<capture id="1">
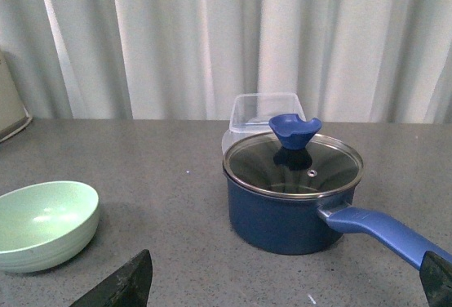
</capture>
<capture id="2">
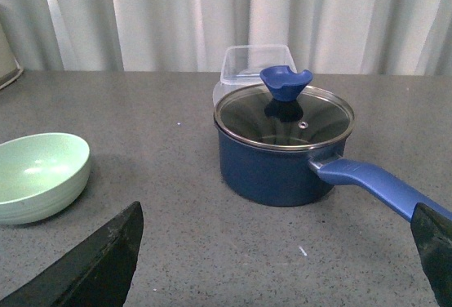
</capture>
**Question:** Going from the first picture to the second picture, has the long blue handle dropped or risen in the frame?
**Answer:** risen

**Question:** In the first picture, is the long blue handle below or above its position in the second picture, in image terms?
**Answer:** below

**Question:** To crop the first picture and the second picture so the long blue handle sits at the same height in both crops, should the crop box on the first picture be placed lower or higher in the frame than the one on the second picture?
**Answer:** lower

